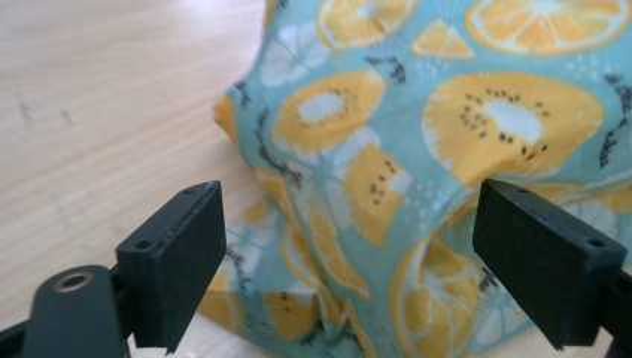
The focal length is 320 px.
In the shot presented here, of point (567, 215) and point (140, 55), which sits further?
point (140, 55)

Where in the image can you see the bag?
(418, 149)

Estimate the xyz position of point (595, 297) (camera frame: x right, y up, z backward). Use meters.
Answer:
(0.053, -0.023, -0.061)

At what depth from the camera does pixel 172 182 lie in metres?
0.19

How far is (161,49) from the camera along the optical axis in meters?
0.26

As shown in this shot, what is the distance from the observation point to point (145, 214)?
0.18 m

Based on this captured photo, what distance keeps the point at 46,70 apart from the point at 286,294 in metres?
0.24

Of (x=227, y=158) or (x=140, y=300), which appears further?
(x=227, y=158)

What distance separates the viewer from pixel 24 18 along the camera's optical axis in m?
0.27

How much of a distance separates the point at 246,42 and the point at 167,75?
0.07 meters

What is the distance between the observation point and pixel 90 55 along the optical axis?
247 mm

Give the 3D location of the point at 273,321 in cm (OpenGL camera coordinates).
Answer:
(-1.8, -6.3, -14.2)

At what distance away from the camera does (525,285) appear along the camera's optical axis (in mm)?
75

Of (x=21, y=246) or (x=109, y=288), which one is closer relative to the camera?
(x=109, y=288)

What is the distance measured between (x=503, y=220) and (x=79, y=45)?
0.31 meters

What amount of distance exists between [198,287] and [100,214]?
12.6 centimetres

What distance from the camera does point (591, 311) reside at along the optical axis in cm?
6.2

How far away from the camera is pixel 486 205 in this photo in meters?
0.09
